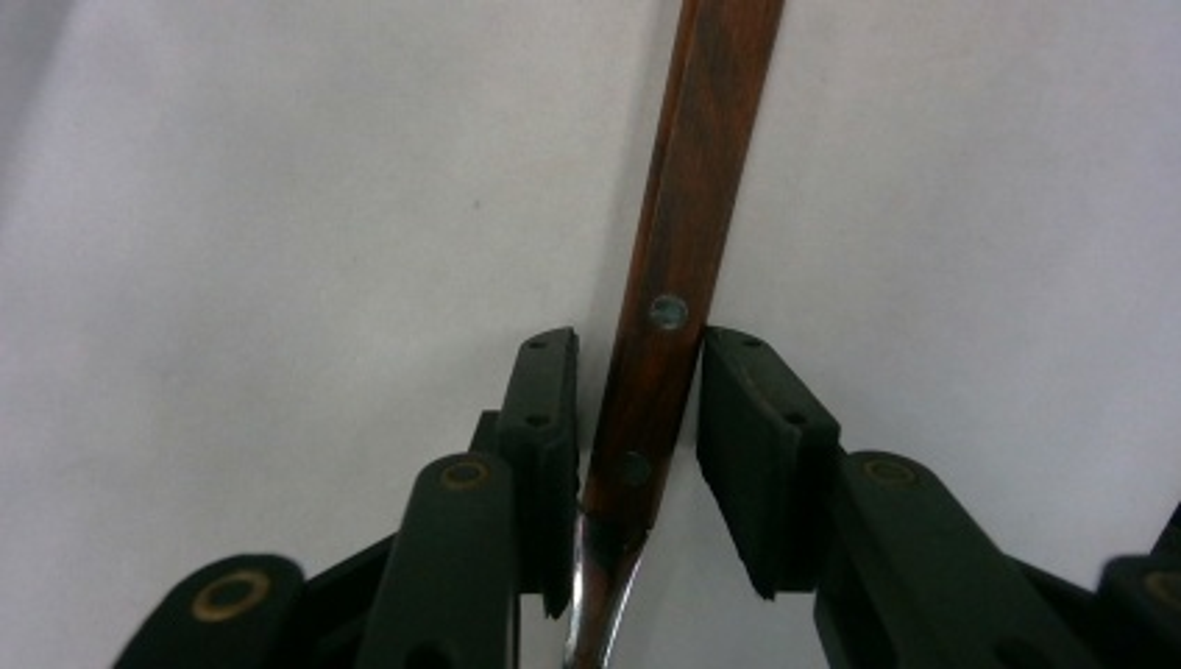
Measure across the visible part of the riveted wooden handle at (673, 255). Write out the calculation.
True size ≈ 1.2 cm
Edges: (634, 246), (718, 267)
Size in pixels = √((718 - 634)² + (267 - 246)²) = 87 px
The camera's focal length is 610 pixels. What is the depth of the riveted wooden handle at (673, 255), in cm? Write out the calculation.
Distance = focal length · true size / size in pixels = 610 · 1.2 / 87 = 8.4 cm
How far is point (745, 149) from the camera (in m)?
0.087
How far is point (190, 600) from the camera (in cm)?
5.2
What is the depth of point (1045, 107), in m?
0.108
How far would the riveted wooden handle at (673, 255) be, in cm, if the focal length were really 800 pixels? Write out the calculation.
Distance = focal length · true size / size in pixels = 800 · 1.2 / 87 = 11.0 cm
